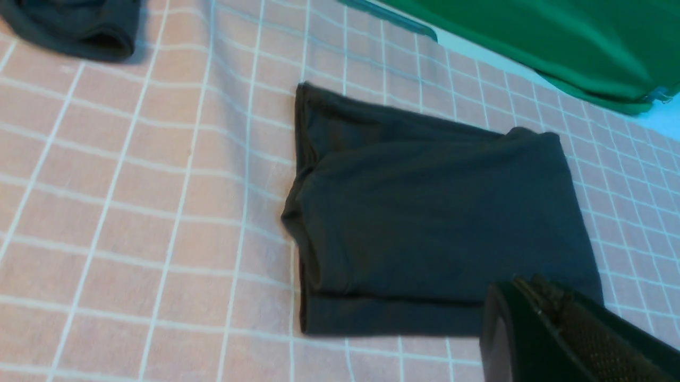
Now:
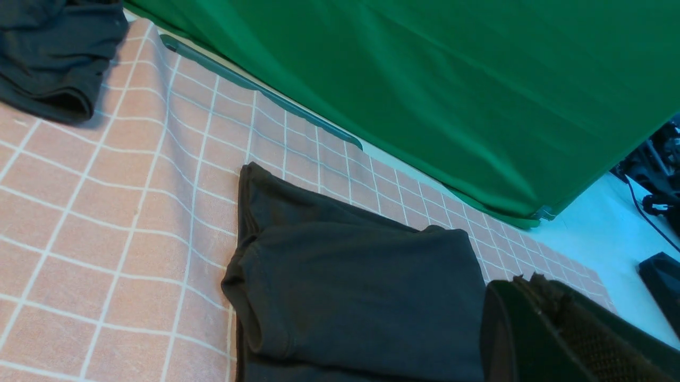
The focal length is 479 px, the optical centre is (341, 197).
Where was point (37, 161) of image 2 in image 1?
[88, 108]
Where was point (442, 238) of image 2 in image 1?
[526, 146]
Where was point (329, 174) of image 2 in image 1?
[396, 79]
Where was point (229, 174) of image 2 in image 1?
[284, 95]
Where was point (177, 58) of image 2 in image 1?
out of view
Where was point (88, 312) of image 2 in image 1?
[154, 257]
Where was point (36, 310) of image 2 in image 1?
[106, 259]
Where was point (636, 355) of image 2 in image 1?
on the gripper
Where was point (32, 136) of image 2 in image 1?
[78, 82]
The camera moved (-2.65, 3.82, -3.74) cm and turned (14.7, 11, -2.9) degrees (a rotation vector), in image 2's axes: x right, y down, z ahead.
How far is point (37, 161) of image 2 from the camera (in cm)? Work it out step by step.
In image 1: (88, 108)
Lens distortion: small
Corrected for the turn = (88, 108) rotated by (-14.7, -11, 2.9) degrees = (-36, 212)
Shift in x = -36 - 37 = -73 px
Pixels from centre = -36 - 341 = -377 px
Depth = (focal length * move right - pixels from centre * move ahead) / shift = (479 * (-2.65) - (-377) * (-3.74)) / (-73) = (-1269.35 - 1409.98) / (-73) = -2679.33 / (-73) = 36.7 cm
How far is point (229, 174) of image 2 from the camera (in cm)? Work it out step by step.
In image 1: (284, 95)
Lens distortion: small
Corrected for the turn = (284, 95) rotated by (-14.7, -11, 2.9) degrees = (192, 213)
Shift in y = 213 - 174 = 39 px
Pixels from centre = 213 - 197 = 16 px
Depth = (focal length * move down - pixels from centre * move ahead) / shift = (479 * 3.82 - 16 * (-3.74)) / 39 = (1829.78 - (-59.84)) / 39 = 1889.62 / 39 = 48.5 cm
